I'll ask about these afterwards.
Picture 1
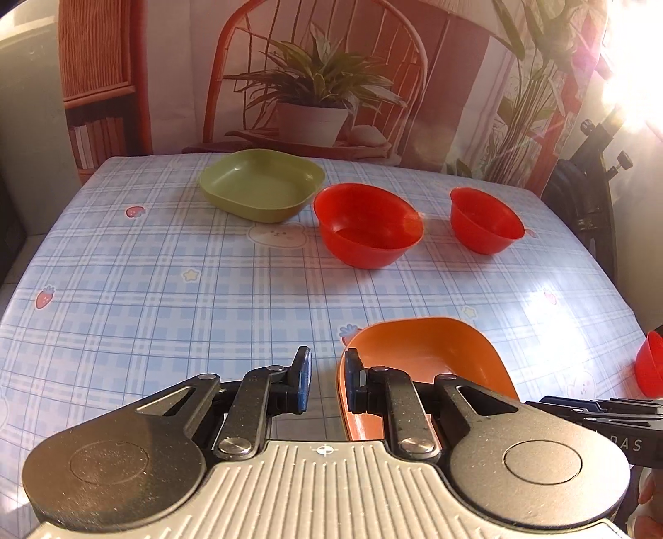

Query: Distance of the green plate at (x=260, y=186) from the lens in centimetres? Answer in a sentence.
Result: Its depth is about 39 centimeters.
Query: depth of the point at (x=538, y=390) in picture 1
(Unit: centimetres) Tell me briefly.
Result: 25 centimeters, roughly.
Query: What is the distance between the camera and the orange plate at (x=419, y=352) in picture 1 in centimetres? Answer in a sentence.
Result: It's about 24 centimeters away.
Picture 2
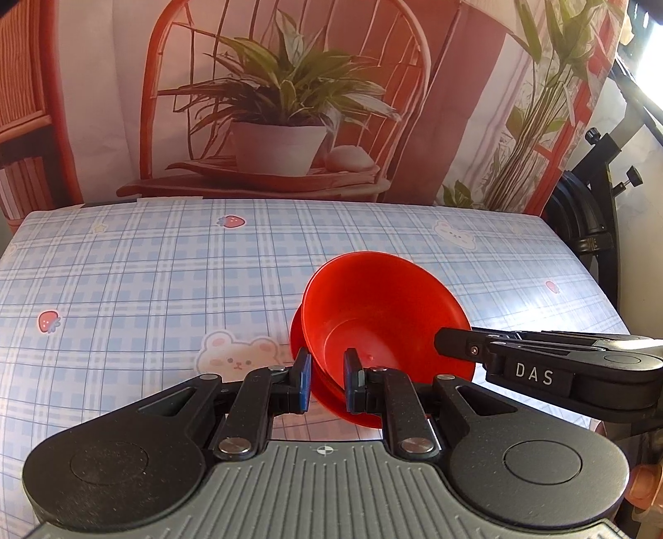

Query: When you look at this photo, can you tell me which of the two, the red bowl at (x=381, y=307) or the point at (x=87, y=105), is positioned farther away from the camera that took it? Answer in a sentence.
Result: The point at (x=87, y=105), it's more distant.
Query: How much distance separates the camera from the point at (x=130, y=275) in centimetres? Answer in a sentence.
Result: I'd estimate 25 centimeters.
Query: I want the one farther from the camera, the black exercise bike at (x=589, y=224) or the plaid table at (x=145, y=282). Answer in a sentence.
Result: That would be the black exercise bike.
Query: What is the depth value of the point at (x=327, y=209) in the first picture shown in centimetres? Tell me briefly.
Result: About 33 centimeters from the camera.
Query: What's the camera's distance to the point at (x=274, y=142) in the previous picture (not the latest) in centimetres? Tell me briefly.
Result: Approximately 56 centimeters.
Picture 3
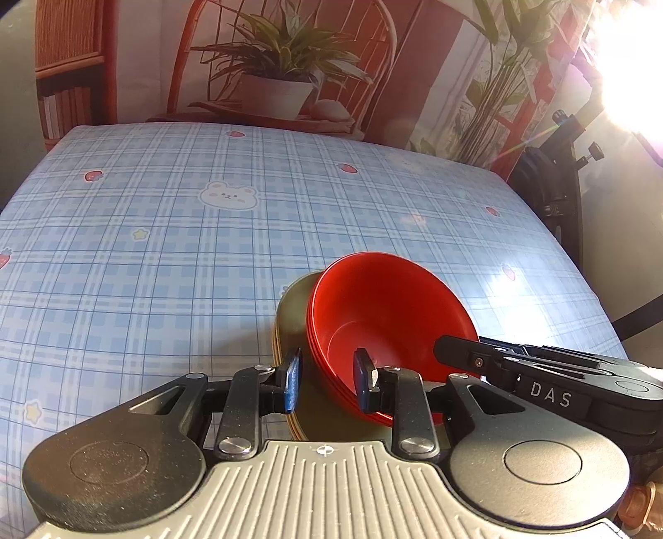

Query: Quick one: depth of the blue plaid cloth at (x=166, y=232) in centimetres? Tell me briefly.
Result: Maybe 27 centimeters.
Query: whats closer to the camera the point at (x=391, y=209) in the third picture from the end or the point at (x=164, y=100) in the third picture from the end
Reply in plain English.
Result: The point at (x=391, y=209) in the third picture from the end, by the look of it.
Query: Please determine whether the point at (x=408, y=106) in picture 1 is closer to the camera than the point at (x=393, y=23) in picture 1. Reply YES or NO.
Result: NO.
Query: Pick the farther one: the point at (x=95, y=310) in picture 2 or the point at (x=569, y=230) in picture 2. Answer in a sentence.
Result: The point at (x=569, y=230) in picture 2 is the more distant one.
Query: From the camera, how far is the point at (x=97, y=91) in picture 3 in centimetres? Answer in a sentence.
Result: Its depth is about 38 centimeters.
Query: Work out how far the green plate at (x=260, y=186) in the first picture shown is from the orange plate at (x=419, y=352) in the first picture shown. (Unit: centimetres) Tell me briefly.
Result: Close to 29 centimeters.
